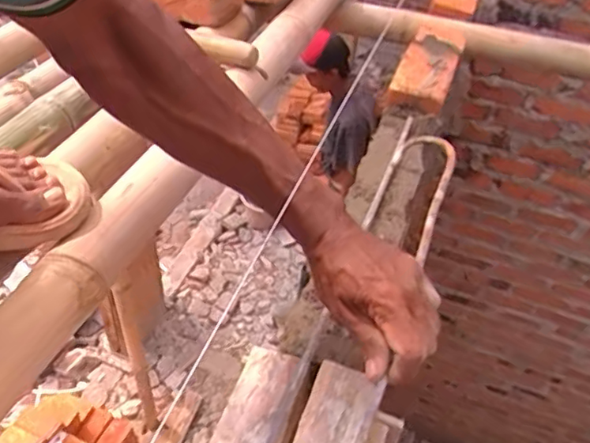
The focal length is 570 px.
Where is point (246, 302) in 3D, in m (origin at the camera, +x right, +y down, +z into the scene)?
(-0.249, 0.420, 2.947)

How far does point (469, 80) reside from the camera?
4.761 feet

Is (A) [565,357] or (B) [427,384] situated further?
(B) [427,384]

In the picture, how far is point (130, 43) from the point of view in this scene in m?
0.392

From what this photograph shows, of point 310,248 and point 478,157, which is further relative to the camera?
point 478,157

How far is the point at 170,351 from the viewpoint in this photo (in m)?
2.649

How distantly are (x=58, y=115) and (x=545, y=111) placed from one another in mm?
1173

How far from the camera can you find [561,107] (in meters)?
1.354

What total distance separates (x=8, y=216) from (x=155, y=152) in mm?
143

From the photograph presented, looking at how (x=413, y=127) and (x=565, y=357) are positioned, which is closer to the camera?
(x=413, y=127)

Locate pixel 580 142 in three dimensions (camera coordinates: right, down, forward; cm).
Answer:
(69.7, -19.2, 138.8)

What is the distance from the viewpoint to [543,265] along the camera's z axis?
1658 mm

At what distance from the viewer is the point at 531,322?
184.0cm

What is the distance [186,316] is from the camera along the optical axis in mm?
2892

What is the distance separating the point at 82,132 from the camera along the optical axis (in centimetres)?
63.6

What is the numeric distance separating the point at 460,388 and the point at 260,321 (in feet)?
3.662

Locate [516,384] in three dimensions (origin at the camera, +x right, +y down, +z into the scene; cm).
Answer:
(79.5, 58.1, 203.8)

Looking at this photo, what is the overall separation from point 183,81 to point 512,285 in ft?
5.147

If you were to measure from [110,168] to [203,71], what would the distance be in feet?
0.845

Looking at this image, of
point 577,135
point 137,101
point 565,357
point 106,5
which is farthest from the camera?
point 565,357

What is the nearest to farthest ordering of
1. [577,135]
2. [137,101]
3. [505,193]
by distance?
[137,101], [577,135], [505,193]

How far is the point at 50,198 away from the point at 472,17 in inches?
38.14

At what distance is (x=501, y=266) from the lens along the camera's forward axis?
1.719 m
